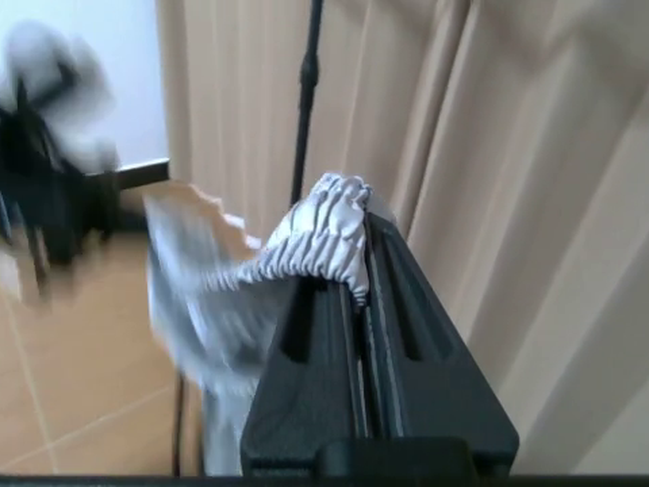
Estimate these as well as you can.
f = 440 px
Q: Straight-line distance, point (386,53) to point (500,211), in cm?
A: approximately 37.4 cm
Q: Point (526,103) is how far from the camera, in cm?
A: approximately 66.5 cm
Q: What's the depth of point (583,434) in this frame, in cm?
A: approximately 82.9 cm
Q: How much deeper does point (269,129) sit in the image than point (434,118), in cm?
A: approximately 40.4 cm
Q: So how far away from us is point (500,211) in this picture, in cm?
A: approximately 76.8 cm
